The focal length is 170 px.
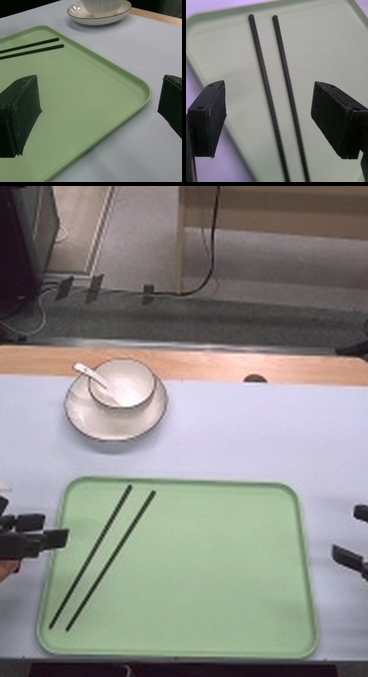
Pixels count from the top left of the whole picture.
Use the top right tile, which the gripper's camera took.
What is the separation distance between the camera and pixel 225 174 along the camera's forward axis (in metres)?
0.140

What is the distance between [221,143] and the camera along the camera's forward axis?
0.147 m

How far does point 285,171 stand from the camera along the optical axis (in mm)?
166

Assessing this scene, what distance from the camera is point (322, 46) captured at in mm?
276

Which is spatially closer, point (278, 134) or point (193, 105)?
point (193, 105)

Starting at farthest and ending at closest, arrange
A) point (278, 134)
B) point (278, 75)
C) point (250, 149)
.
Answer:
1. point (278, 75)
2. point (278, 134)
3. point (250, 149)

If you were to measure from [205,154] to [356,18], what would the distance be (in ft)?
1.340

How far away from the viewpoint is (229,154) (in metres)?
0.147

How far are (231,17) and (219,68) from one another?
0.241 ft

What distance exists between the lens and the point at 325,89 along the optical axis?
0.098m

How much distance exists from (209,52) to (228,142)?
0.308ft

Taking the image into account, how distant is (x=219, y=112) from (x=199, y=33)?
12.0 centimetres

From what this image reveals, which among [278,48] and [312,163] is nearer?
[312,163]

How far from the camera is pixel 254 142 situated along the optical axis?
6.28 inches

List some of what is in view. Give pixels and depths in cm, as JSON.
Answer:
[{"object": "tray", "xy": [334, 45], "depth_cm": 29.6}, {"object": "chopsticks", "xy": [286, 76], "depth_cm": 21.1}]

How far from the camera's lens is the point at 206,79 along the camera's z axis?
0.505 ft

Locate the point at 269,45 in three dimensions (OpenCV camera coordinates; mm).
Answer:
(-10, -59, 216)

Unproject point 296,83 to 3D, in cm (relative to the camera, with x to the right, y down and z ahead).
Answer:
(2.4, -1.0, 21.8)
